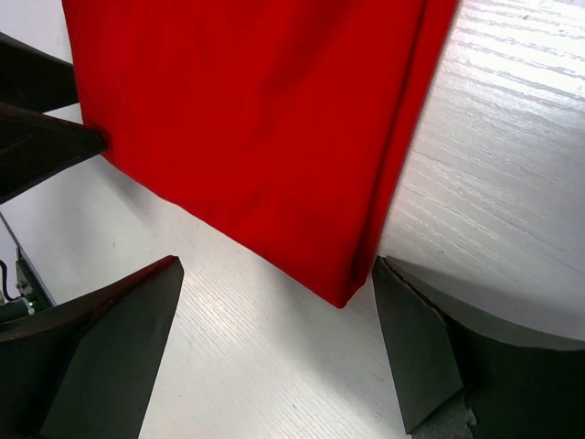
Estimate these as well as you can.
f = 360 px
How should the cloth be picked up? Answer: Pinch a folded edge gently between the fingers and lift slowly so the folds stay in place.
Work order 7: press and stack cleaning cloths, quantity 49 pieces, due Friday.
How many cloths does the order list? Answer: The order lists 49 pieces.
What side-to-side motion aligns the claw with the point near 256,110? [cm] Answer: Left: 1.2 cm.
How far ahead, along the approach direction, is the point near 256,110 from the gripper fingers? [cm] Answer: About 6.9 cm.
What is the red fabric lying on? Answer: A pale wood-grain surface.
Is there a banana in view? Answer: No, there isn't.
